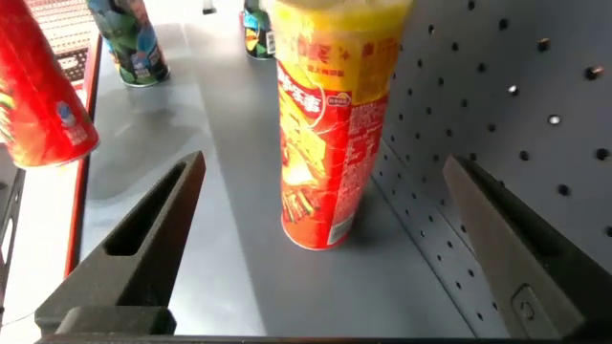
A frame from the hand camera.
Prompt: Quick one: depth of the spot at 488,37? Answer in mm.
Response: ~168 millimeters

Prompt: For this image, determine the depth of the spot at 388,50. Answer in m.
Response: ~0.146 meters

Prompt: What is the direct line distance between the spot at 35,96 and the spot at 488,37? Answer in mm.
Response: ~318 millimeters

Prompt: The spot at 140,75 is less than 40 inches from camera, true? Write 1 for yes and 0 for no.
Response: 1

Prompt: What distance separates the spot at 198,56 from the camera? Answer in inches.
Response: ~19.8 inches

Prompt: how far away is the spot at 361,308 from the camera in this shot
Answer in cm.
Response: ~26.3 centimeters

